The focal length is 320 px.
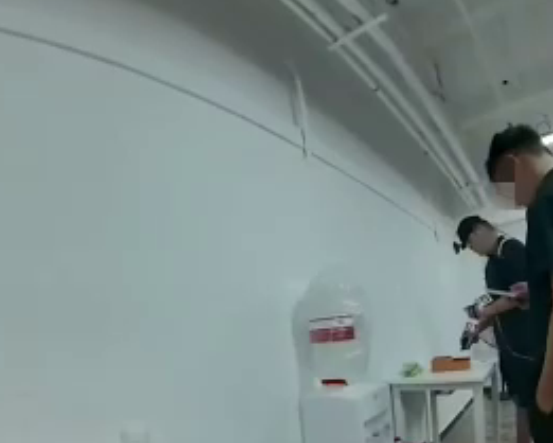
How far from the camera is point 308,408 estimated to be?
1128 millimetres

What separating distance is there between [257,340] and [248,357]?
0.254 feet

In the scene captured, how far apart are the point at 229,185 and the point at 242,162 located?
0.158 meters

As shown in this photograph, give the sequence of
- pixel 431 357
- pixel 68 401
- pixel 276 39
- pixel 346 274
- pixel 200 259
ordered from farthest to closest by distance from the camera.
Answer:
1. pixel 431 357
2. pixel 276 39
3. pixel 346 274
4. pixel 200 259
5. pixel 68 401

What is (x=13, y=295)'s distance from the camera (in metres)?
0.607

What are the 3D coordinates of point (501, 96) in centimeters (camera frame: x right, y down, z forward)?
(261.9, -159.0, 348.3)

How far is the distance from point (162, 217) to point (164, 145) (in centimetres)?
28.5

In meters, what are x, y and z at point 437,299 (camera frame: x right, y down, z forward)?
(1.569, 0.692, 2.890)

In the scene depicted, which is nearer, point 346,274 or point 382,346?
point 346,274

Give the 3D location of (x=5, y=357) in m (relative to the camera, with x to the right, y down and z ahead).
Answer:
(-0.626, 0.277, 0.538)

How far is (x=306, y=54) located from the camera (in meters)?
2.341

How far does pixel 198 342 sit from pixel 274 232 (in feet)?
2.025

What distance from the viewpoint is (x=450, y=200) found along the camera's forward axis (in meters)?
4.394

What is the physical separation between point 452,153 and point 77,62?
3.109m

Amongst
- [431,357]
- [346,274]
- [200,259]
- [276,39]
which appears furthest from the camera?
[431,357]

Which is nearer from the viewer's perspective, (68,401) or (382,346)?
(68,401)

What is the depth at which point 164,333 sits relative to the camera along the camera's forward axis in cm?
86.1

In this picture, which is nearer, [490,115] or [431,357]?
[431,357]

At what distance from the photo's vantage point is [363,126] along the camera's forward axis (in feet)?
8.679

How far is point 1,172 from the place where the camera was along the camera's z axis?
0.687 meters

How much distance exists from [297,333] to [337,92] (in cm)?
193.9

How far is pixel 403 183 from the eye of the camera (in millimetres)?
3003

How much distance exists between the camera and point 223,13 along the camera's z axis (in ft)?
5.806
